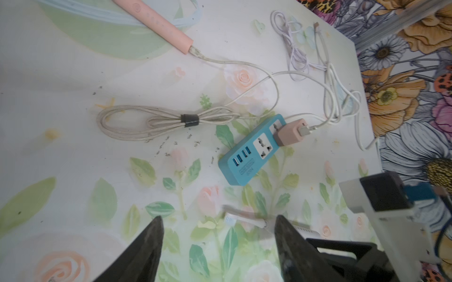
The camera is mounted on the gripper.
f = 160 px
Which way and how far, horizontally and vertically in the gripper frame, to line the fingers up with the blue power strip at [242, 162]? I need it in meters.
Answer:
Right: 0.035 meters, down: 0.062 meters
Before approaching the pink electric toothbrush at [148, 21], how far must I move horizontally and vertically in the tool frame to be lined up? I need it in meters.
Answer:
Left: 0.112 meters, up: 0.127 meters
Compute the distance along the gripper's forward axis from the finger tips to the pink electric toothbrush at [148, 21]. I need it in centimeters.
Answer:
Roughly 23.1 centimeters
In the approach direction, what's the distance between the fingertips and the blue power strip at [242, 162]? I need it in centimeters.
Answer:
Roughly 15.0 centimeters
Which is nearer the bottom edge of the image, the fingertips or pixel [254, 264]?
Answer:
Pixel [254, 264]
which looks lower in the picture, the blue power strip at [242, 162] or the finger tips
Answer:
The finger tips
